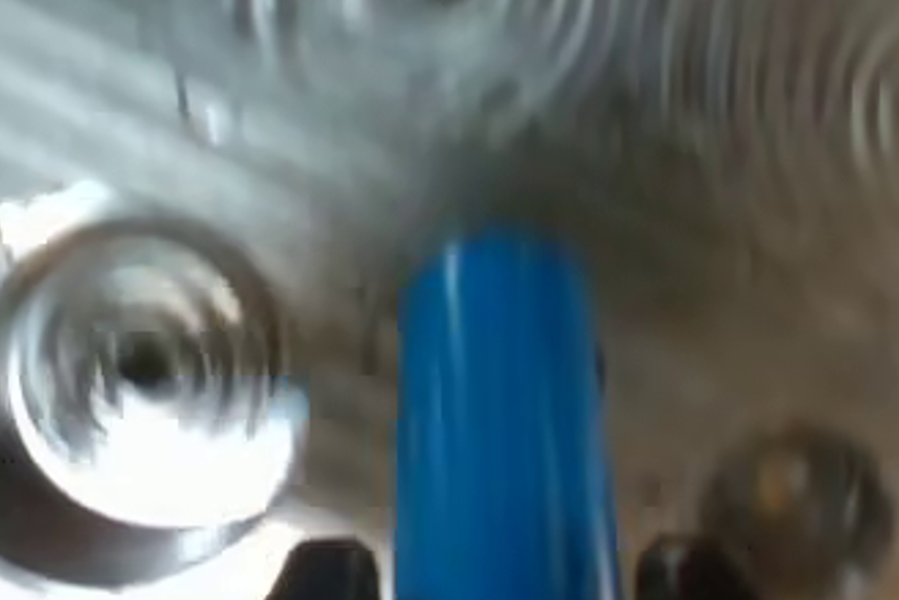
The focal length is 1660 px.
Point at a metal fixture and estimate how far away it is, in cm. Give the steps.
Pixel: (796, 500)
Edge pixels: (741, 446), (873, 578)
Span in the image = sqrt((873 - 741)^2 + (578 - 446)^2) = 187 px
Actual span: about 1.7 cm
Depth = focal length * actual span / span in the image = 1660 * 1.7 / 187 = 15.1 cm
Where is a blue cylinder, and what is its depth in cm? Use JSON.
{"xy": [511, 579], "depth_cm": 11.2}
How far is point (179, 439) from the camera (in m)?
0.164
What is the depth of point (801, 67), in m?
0.156
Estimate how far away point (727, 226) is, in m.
0.157
